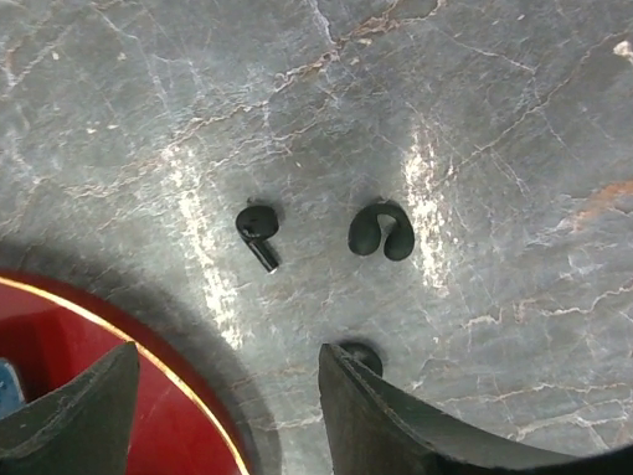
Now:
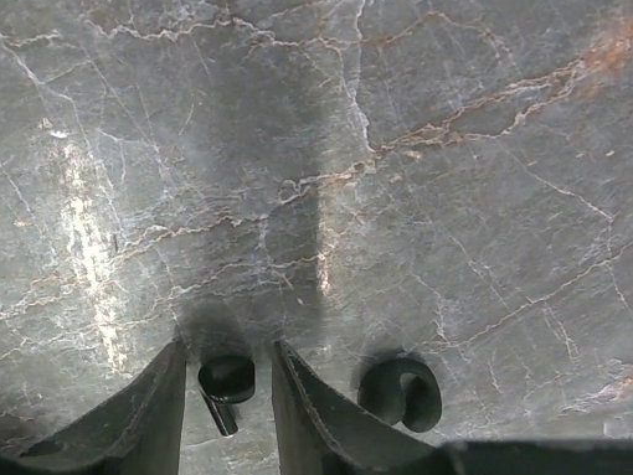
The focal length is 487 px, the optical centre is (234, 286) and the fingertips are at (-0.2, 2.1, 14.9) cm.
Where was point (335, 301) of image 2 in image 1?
[324, 162]
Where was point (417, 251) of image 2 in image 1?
[380, 116]
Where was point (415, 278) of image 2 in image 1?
[381, 138]
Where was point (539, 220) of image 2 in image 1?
[472, 79]
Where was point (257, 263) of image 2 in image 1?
[265, 138]
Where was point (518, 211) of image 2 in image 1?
[453, 74]
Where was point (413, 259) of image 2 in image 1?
[378, 123]
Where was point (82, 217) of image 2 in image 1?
[148, 117]
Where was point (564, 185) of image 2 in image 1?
[487, 48]
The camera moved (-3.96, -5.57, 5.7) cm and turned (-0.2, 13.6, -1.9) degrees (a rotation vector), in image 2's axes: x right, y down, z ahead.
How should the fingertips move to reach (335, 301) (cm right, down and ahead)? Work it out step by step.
In image 1: (324, 162)
Lens distortion: small
With the camera's turn undone = (324, 162) rotated by (0.2, -13.6, 1.9) degrees = (211, 163)
Disparity in y = 163 - 301 = -138 px
Pixels from centre = 163 - 286 = -123 px
Depth = (focal length * move down - pixels from centre * move ahead) / disparity = (487 * (-5.57) - (-123) * 5.7) / (-138) = (-2712.59 - (-701.1)) / (-138) = -2011.49 / (-138) = 14.6 cm
Right of the camera = (x - centre x) * depth / focal length = (335 - 234) * 14.6 / 487 = 3.0 cm
Down from the camera = (y - centre y) * depth / focal length = (301 - 286) * 14.6 / 487 = 0.4 cm
Offset = (right, down, depth) - fingertips = (3.0, 0.4, 14.6) - (-0.2, 2.1, 14.9) = (3.2, -1.7, -0.3) cm
Between the fingers? maybe
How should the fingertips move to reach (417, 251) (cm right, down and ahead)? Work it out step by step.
In image 1: (380, 116)
Lens distortion: small
With the camera's turn undone = (380, 116) rotated by (0.2, -13.6, 1.9) degrees = (266, 124)
Disparity in x = 266 - 417 = -151 px
Pixels from centre = 266 - 234 = 32 px
Depth = (focal length * move right - pixels from centre * move ahead) / disparity = (487 * (-3.96) - 32 * 5.7) / (-151) = (-1928.52 - 182.4) / (-151) = -2110.92 / (-151) = 14.0 cm
Right of the camera = (x - centre x) * depth / focal length = (417 - 234) * 14.0 / 487 = 5.3 cm
Down from the camera = (y - centre y) * depth / focal length = (251 - 286) * 14.0 / 487 = -1.0 cm
Offset = (right, down, depth) - fingertips = (5.3, -1.0, 14.0) - (-0.2, 2.1, 14.9) = (5.5, -3.1, -0.9) cm
Between the fingers? no
